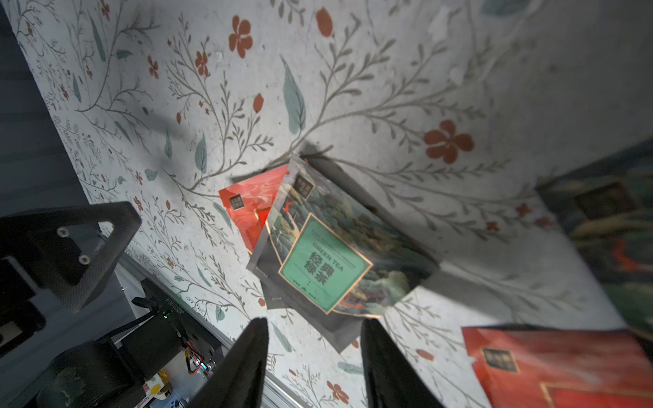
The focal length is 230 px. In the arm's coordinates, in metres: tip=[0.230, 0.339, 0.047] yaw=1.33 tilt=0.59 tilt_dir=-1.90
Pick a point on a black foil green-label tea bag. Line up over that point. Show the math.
Black foil green-label tea bag: at (325, 264)
Spot straight below the gripper: (349, 286)
Gap right in the image ≈ -0.013 m
Gap up in the image ≈ 0.007 m
Image right, in the arm's axes = (cos(yaw), sin(yaw)) = (cos(1.33), sin(1.33)) = (0.238, 0.971)
Image up, in the arm's axes = (-sin(yaw), cos(yaw)) = (-0.971, 0.238)
Move = gap right × image right + gap up × image up = -0.013 × (0.238, 0.971) + 0.007 × (-0.971, 0.238) = (-0.010, -0.011) m
Target = tip + move = (0.230, 0.339) + (-0.010, -0.011) = (0.220, 0.328) m
Length of the move = √((-0.010)² + (-0.011)²) = 0.015 m
Lined up before the move (within 0.02 m)? 0.015 < 0.02, so yes
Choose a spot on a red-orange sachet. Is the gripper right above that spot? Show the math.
Red-orange sachet: at (249, 208)
Spot straight below the gripper: (349, 286)
Gap right in the image ≈ -0.072 m
Gap up in the image ≈ 0.021 m
Image right, in the arm's axes = (cos(yaw), sin(yaw)) = (cos(1.33), sin(1.33)) = (0.238, 0.971)
Image up, in the arm's axes = (-sin(yaw), cos(yaw)) = (-0.971, 0.238)
Move = gap right × image right + gap up × image up = -0.072 × (0.238, 0.971) + 0.021 × (-0.971, 0.238) = (-0.038, -0.065) m
Target = tip + move = (0.230, 0.339) + (-0.038, -0.065) = (0.192, 0.274) m
Length of the move = √((-0.038)² + (-0.065)²) = 0.075 m
Lined up (within 0.02 m)? 0.075 ≥ 0.02, so no
